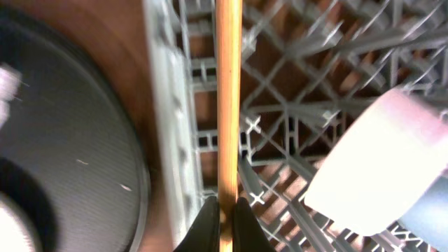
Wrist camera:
**Question:** How far must the arm move sideways so the gripper is aligned with the dishwasher rack located at [166, 105]? I need it in inches. Tell me briefly.
**Answer:** That's 1.4 in to the left.

**Question:** Give me the side offset to the chopsticks located at [229, 83], measured from the fingertips. I need it in inches. Tell me briefly.
**Answer:** Best guess: 0.1 in to the right.

**Question:** Teleop check — nudging the hand 1 in forward, would it still be short of the dishwasher rack located at [166, 105]? True or false?
**Answer:** true

**Question:** How far above or below the gripper's pointing line does the chopsticks located at [229, 83] sit in the in-hand camera? I need it in inches. Tell me briefly.
**Answer:** 2.0 in up in the wrist view.

